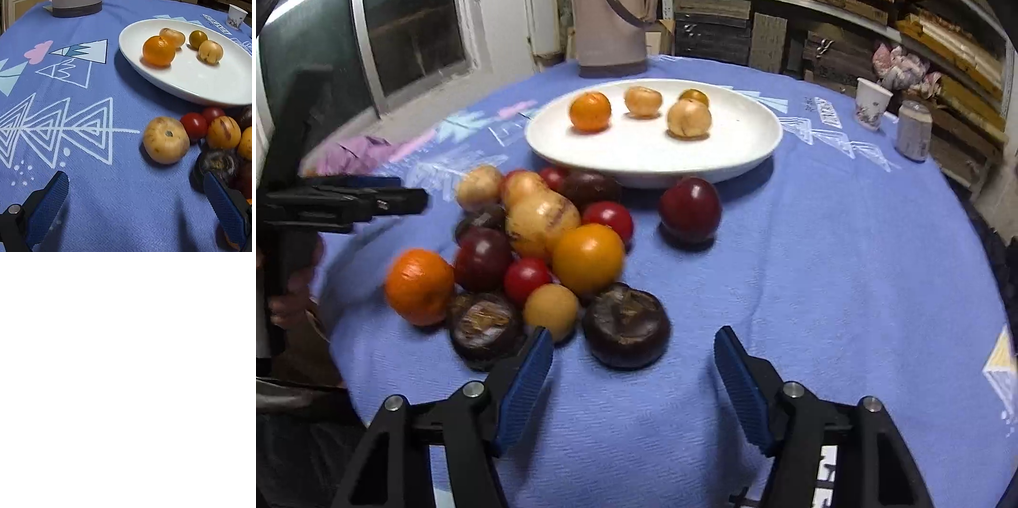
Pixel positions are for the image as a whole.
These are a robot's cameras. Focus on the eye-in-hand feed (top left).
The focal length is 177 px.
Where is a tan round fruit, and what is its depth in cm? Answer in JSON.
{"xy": [166, 139], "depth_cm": 15.1}
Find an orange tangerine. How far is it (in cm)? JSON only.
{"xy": [159, 50], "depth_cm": 22.6}
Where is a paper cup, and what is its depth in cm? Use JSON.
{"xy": [236, 17], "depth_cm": 46.8}
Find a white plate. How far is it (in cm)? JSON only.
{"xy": [222, 77], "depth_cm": 26.5}
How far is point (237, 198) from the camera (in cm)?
7.6
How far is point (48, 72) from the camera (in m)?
0.24
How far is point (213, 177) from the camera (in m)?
0.10
